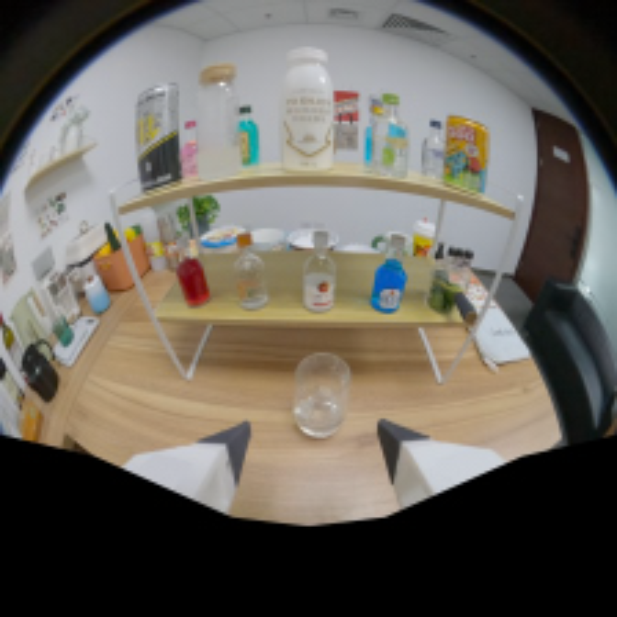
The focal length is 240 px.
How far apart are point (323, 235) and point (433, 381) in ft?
1.11

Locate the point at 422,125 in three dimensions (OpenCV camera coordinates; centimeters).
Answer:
(94.6, -153.6, 135.3)

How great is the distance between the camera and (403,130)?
170 millimetres

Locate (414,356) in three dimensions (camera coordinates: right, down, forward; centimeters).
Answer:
(21.2, 9.3, 44.5)

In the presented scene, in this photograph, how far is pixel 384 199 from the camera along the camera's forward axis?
6.054 feet

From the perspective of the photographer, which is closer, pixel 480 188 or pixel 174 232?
pixel 480 188

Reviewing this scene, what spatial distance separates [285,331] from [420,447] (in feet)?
1.43

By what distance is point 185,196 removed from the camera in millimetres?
196

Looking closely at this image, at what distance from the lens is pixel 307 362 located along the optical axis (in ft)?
0.92

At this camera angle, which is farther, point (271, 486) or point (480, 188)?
point (271, 486)

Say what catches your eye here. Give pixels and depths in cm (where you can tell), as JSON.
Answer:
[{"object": "dark chair", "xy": [579, 351]}, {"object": "red-liquid bottle", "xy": [191, 276], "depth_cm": 28.5}, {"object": "red label", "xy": [320, 276], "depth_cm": 27.1}, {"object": "big white jar", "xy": [307, 108], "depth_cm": 15.7}, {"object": "clear bottle", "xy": [249, 274]}, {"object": "dark green bottle", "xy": [442, 285], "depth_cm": 27.8}]

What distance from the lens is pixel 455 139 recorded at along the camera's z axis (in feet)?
0.54

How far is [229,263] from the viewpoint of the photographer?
1.376ft

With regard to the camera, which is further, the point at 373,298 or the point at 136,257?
the point at 136,257

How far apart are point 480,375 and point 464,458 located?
45.2 cm

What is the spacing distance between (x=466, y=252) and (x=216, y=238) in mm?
820

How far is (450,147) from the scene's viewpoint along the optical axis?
178mm

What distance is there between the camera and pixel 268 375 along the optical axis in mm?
418
